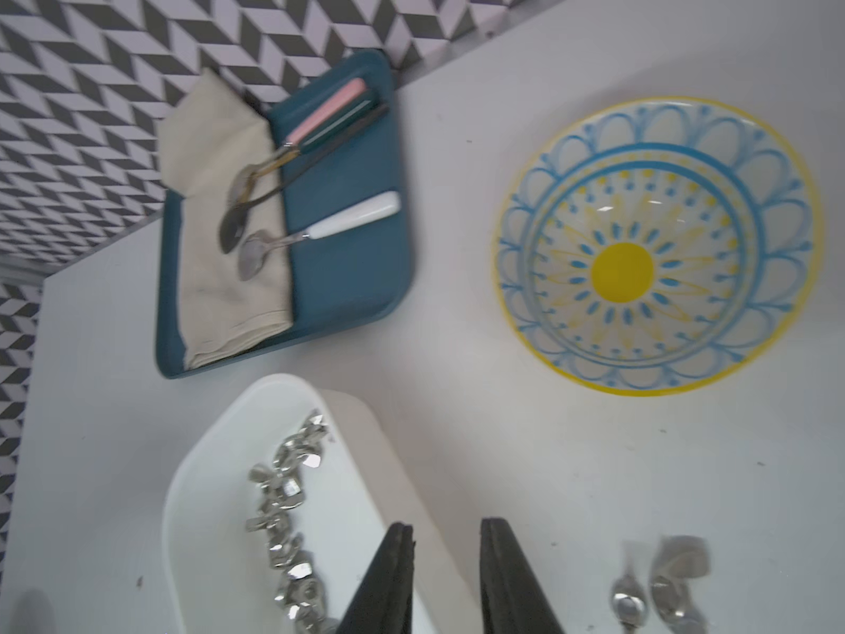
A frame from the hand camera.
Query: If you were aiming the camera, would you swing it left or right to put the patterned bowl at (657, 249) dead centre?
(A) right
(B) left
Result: A
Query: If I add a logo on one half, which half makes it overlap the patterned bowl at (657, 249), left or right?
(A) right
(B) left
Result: A
